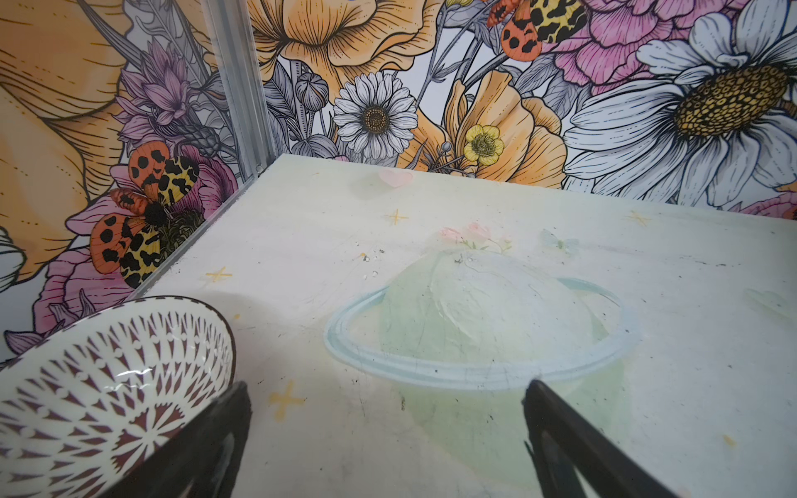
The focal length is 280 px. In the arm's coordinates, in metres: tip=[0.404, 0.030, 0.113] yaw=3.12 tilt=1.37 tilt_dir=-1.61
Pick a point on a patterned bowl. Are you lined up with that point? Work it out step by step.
Patterned bowl: at (103, 391)
Spot straight below the gripper: (375, 489)
Error right in the picture ~ -0.162 m
Error up in the picture ~ 0.039 m
Picture right, in the arm's axes = (cos(yaw), sin(yaw)) = (cos(3.12), sin(3.12)) = (-1.000, 0.022)
Picture up, in the arm's axes = (-sin(yaw), cos(yaw)) = (-0.022, -1.000)
Move = error right * picture right + error up * picture up = -0.162 * (-1.000, 0.022) + 0.039 * (-0.022, -1.000) = (0.161, -0.043) m
Goal = tip + move = (0.404, 0.030) + (0.161, -0.043) = (0.565, -0.013) m
Length of the move = sqrt(0.161**2 + (-0.043)**2) = 0.167 m
Lined up (within 0.02 m)? 0.167 >= 0.02, so no
